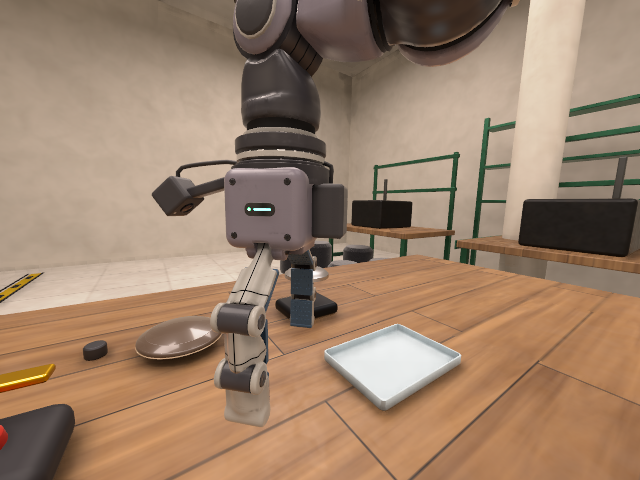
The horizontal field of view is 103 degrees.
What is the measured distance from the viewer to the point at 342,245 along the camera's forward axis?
702.0cm

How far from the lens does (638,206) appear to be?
168.7cm

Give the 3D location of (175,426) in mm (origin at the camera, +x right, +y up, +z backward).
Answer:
(-175, -227, -308)

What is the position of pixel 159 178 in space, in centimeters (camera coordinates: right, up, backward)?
(-301.9, 115.7, -476.4)

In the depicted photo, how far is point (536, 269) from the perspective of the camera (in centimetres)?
252.0

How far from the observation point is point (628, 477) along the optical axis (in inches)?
10.23

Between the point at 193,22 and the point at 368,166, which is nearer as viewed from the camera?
the point at 193,22

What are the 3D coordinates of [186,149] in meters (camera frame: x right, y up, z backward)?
(-2.609, 1.769, -4.950)

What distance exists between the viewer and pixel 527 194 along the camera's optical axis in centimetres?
248.4

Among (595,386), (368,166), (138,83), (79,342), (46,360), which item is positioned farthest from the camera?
(368,166)

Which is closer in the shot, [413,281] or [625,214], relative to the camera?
[413,281]

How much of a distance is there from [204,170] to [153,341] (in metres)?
5.416

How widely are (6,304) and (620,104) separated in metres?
6.819

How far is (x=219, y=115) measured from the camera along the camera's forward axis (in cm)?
520.2

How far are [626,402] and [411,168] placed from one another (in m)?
5.650

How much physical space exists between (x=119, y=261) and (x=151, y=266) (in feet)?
2.695

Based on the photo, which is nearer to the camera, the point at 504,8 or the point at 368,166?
the point at 504,8

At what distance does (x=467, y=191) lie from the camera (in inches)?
179.62

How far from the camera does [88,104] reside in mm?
4107

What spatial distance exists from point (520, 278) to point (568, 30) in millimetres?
2727

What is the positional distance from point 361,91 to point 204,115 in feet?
13.036

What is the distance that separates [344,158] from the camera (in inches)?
280.12

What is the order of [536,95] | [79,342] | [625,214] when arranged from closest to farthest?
[79,342]
[625,214]
[536,95]
